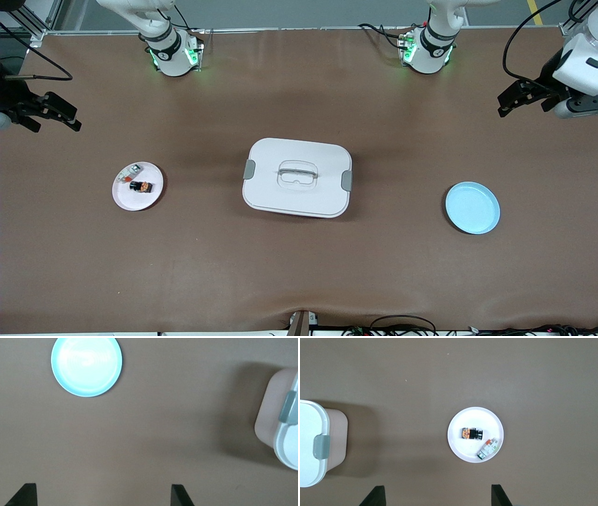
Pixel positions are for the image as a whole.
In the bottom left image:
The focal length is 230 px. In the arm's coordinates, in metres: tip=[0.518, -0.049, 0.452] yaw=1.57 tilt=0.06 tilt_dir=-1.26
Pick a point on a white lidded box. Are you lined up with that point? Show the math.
White lidded box: at (287, 423)
Where the gripper would land: (124, 415)
Error right in the picture ≈ 0.324 m
Error up in the picture ≈ 0.002 m
Picture right, in the arm's axes = (cos(yaw), sin(yaw)) = (cos(1.57), sin(1.57)) = (0.001, 1.000)
Picture up, in the arm's axes = (-sin(yaw), cos(yaw)) = (-1.000, 0.001)
Move = error right · picture right + error up · picture up = 0.324 · (0.001, 1.000) + 0.002 · (-1.000, 0.001) = (-0.002, 0.324) m
New position = tip + move = (0.518, -0.049) + (-0.002, 0.324) = (0.516, 0.275) m
Length of the move = √((-0.002)² + 0.324²) = 0.324 m
Lined up (within 0.02 m)? 0.324 ≥ 0.02, so no
